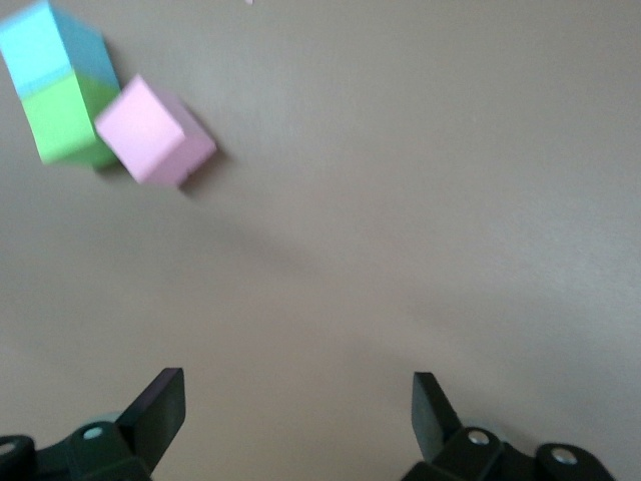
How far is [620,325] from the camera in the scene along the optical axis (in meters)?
0.334

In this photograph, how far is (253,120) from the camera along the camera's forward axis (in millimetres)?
369

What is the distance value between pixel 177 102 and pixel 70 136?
0.097 m

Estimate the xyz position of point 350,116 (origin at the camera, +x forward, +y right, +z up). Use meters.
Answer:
(0.354, 0.024, 0.117)

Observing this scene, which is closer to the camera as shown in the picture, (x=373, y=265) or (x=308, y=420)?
(x=373, y=265)

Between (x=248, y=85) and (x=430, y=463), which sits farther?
(x=248, y=85)

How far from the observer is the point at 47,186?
41.1 cm

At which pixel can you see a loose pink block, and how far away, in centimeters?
(154, 133), 32.4 centimeters

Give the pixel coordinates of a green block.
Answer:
(62, 120)

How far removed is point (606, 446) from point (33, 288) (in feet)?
1.953

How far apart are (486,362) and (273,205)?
24.6 centimetres

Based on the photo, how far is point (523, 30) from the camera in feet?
1.065

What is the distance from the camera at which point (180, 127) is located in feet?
1.053

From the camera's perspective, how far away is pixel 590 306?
1.105ft

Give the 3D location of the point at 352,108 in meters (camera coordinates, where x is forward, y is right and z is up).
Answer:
(0.353, 0.026, 0.124)

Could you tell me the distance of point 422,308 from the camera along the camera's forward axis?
0.360 m

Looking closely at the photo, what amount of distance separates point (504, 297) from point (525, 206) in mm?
82

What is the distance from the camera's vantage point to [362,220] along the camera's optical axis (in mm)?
362
